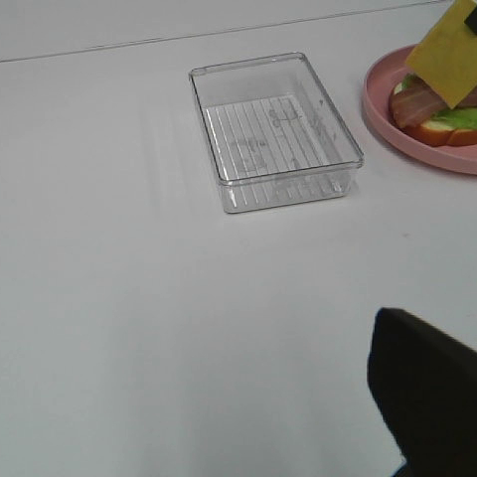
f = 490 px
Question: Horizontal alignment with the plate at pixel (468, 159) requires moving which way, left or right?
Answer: Right, I think.

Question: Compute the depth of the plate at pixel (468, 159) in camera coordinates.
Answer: 46.4 cm from the camera.

